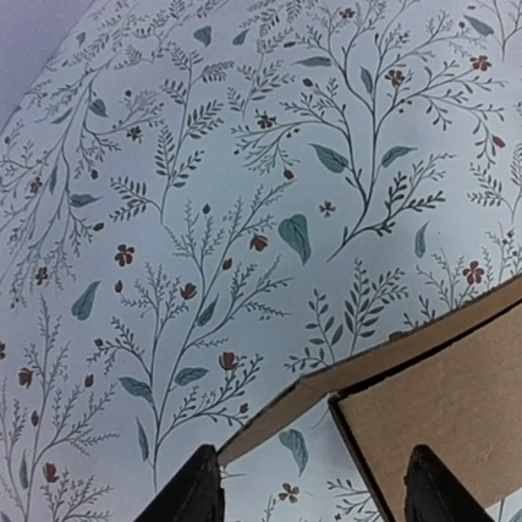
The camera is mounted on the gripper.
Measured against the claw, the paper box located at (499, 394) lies right.
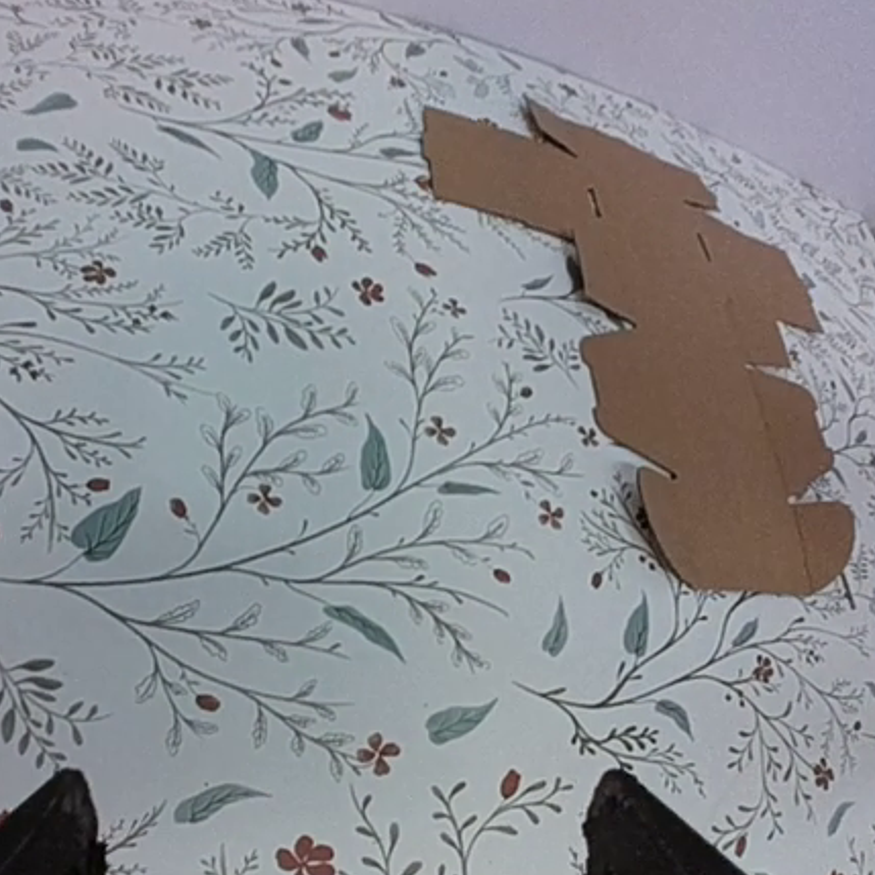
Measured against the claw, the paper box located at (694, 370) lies right.
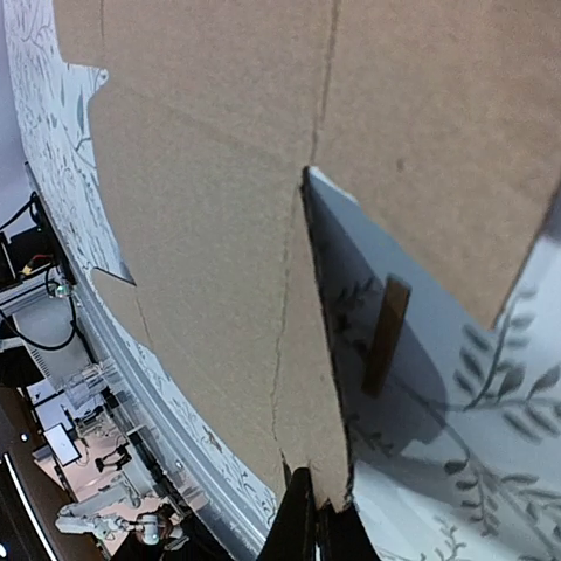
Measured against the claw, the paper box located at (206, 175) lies left.
